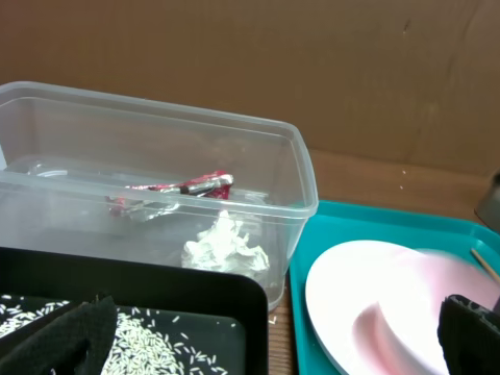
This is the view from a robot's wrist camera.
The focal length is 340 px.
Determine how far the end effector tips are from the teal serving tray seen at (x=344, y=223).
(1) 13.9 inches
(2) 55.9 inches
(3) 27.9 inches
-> (1)
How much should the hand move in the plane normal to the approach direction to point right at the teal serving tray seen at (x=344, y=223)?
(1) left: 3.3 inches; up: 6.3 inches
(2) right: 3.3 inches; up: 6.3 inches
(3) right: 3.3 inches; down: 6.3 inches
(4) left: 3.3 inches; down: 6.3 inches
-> (3)
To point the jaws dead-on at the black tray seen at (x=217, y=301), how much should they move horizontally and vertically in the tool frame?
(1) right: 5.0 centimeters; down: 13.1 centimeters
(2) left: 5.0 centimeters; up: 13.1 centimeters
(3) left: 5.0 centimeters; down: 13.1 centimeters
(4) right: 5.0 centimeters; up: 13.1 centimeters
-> (3)
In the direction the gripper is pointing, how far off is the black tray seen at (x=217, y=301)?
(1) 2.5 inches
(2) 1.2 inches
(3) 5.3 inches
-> (3)
